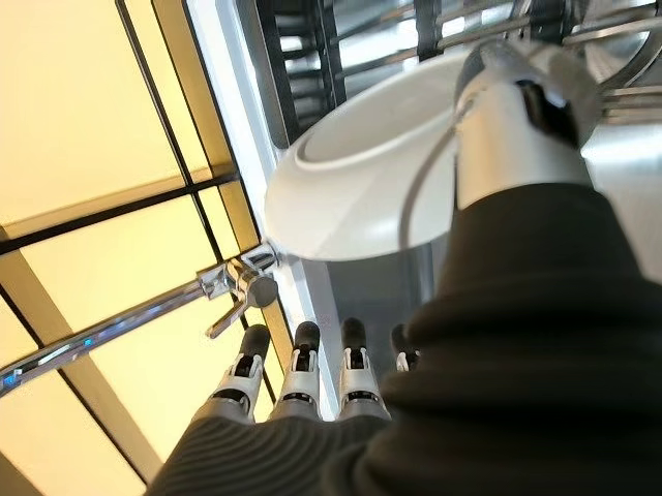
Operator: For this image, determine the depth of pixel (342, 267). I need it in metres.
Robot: 0.459
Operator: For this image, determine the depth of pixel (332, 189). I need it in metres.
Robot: 0.155
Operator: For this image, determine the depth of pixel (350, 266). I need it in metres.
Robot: 0.462
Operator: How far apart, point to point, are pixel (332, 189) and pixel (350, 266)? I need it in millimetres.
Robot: 313
